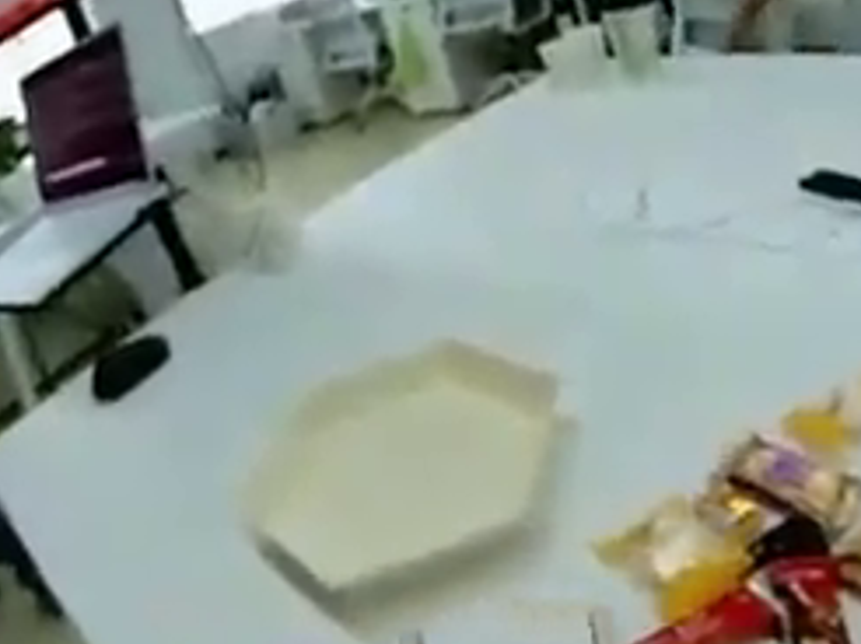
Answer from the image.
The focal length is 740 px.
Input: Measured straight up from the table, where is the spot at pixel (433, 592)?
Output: 0 mm.
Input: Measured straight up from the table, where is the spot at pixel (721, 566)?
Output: 15 mm.
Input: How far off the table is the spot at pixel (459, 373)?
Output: 16 mm.
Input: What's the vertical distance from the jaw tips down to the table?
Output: 200 mm.
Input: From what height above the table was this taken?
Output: 313 mm.
